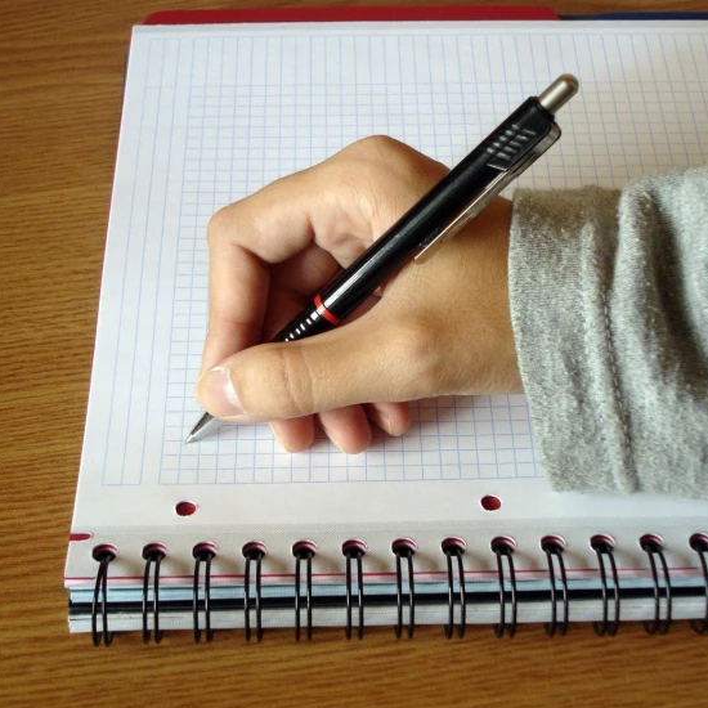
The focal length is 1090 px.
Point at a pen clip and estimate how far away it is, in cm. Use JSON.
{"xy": [491, 192], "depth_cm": 26.9}
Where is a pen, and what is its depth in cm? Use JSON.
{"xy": [434, 214], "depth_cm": 27.1}
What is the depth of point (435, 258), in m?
0.283
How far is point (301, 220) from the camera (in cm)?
30.3
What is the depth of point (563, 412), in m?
0.271
